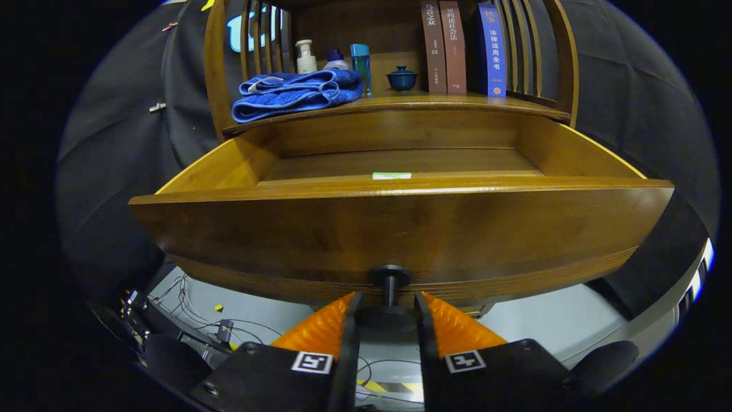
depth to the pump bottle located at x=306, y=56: 39 centimetres
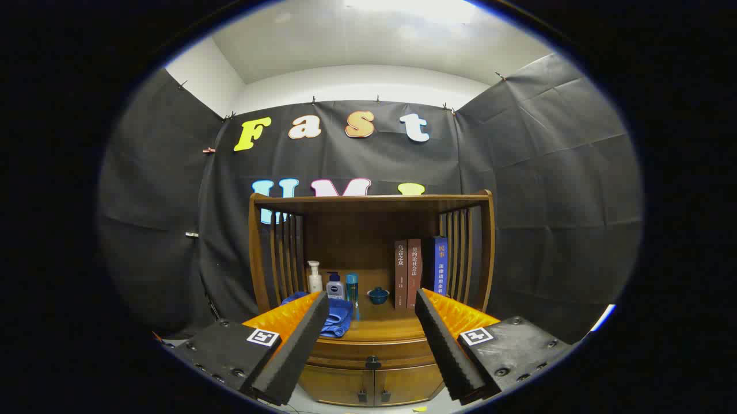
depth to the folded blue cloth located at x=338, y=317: 39 centimetres
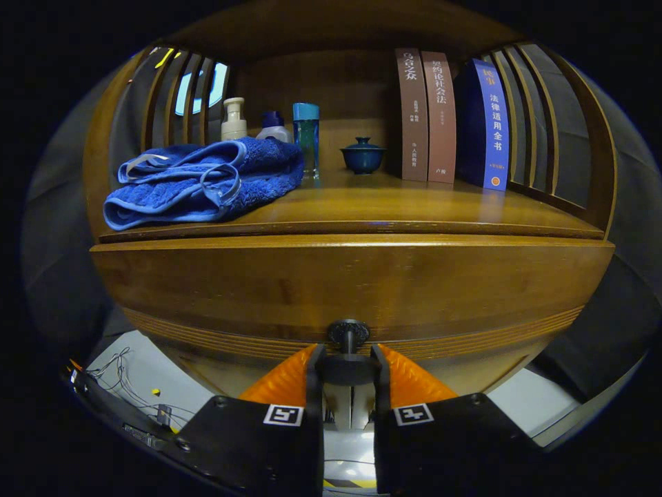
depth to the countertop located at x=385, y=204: 15 centimetres
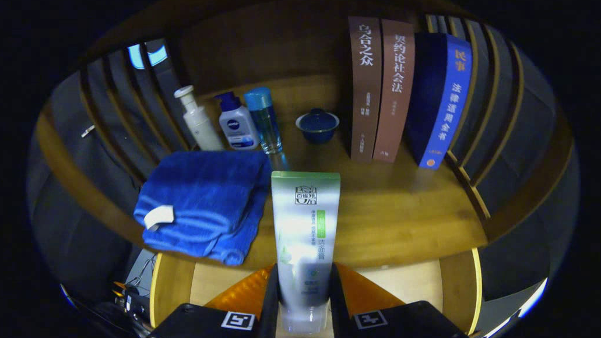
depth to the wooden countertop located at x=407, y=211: 23 centimetres
